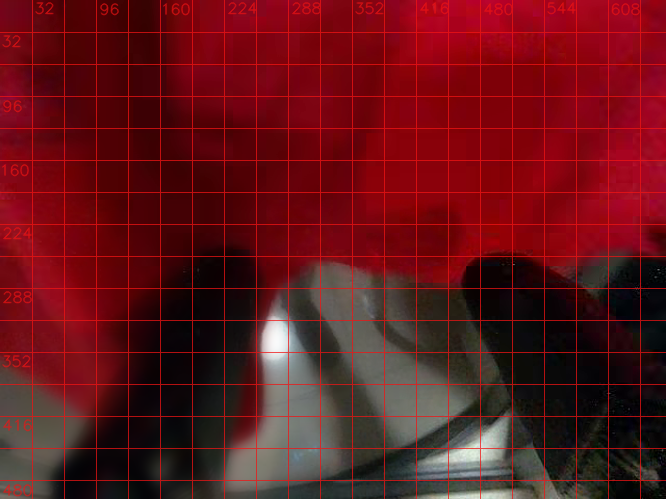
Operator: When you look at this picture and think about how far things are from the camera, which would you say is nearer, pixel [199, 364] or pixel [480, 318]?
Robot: pixel [199, 364]
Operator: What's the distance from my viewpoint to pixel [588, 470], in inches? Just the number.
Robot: 2.5
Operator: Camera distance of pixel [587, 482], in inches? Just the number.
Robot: 2.5
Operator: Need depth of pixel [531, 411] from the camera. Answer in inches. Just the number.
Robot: 3.0
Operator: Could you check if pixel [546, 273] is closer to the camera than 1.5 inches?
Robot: no
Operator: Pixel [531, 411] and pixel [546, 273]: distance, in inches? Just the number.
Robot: 1.0
